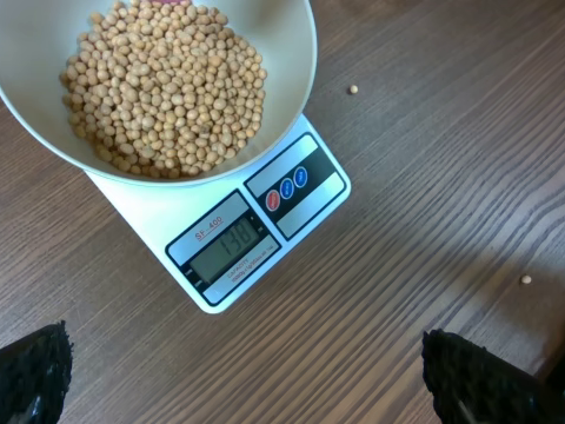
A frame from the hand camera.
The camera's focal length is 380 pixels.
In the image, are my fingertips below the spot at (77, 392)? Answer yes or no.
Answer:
No
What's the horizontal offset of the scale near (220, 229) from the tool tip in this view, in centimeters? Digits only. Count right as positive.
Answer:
-2.5
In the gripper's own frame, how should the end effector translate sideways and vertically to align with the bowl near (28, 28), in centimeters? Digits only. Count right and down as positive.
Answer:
-12.3, -7.2
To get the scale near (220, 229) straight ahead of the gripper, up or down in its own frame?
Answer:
down
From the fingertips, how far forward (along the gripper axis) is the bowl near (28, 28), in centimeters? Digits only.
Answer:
15.7
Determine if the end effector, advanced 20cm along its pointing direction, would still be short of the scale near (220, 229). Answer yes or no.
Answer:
No
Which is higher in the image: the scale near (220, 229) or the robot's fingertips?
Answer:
The scale near (220, 229)
